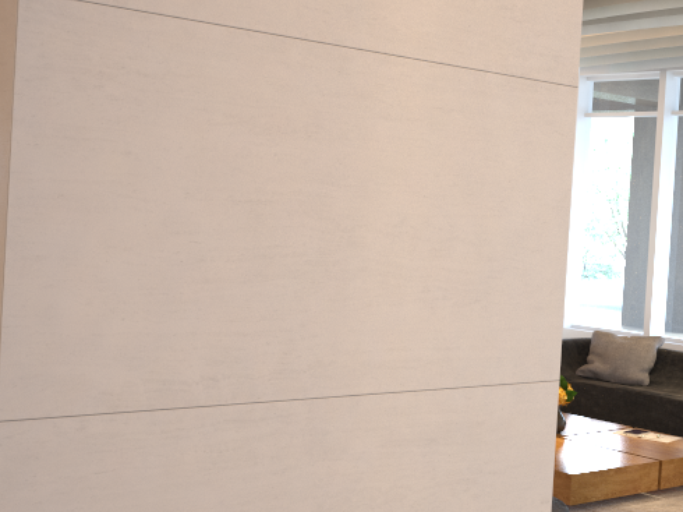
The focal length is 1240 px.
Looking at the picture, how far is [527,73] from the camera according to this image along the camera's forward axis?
2.50 m

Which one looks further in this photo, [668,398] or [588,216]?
[588,216]

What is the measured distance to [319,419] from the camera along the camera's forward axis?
221 cm

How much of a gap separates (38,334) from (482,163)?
3.18 ft

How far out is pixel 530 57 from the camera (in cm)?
250

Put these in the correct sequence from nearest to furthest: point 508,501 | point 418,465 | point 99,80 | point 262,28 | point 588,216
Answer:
1. point 99,80
2. point 262,28
3. point 418,465
4. point 508,501
5. point 588,216

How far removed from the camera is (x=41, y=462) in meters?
1.88

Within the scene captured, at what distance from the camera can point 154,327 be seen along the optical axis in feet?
6.51

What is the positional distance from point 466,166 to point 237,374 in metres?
0.64

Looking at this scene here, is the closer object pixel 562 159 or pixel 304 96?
pixel 304 96

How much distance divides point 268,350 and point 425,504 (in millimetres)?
502

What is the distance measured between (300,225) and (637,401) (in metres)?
7.59

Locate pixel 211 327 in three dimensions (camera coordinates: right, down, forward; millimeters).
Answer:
(-213, 117, 2054)

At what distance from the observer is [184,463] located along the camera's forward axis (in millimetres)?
2039

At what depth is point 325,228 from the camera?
2.19 metres

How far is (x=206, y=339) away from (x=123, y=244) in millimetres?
223

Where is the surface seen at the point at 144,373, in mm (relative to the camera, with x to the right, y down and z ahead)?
(-311, 185, 1979)

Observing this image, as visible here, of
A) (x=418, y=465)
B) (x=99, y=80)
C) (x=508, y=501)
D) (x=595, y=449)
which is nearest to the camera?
(x=99, y=80)

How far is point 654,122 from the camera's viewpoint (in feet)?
50.0

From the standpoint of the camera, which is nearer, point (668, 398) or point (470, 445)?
point (470, 445)

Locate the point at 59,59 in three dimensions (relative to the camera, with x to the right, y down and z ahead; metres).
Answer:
(-0.42, -0.29, 1.85)

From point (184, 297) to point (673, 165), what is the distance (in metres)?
13.8

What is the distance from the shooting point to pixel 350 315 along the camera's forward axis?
2.24 metres
